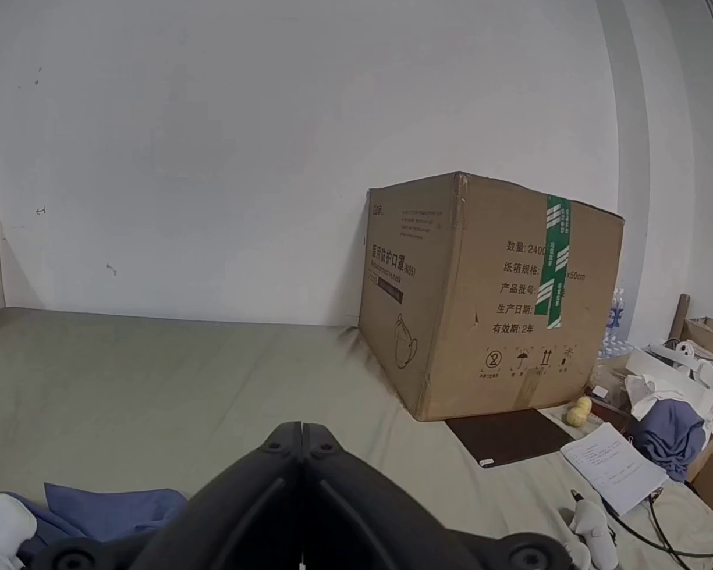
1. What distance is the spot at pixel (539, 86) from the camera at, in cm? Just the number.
120.9
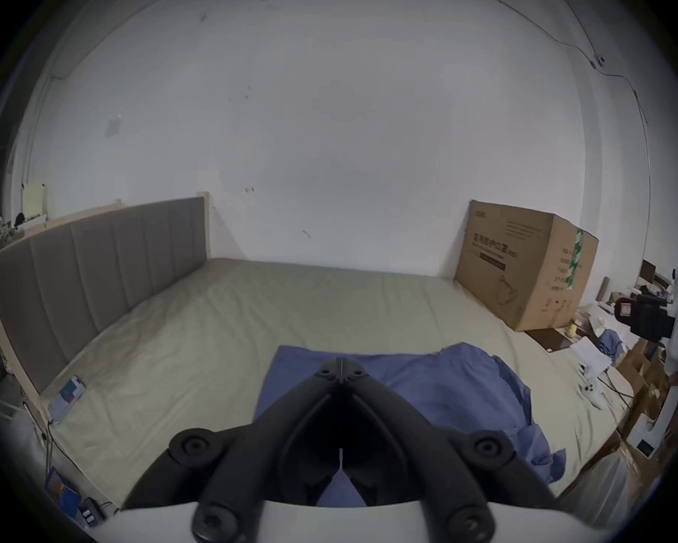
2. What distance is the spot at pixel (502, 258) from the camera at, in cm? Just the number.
80.5
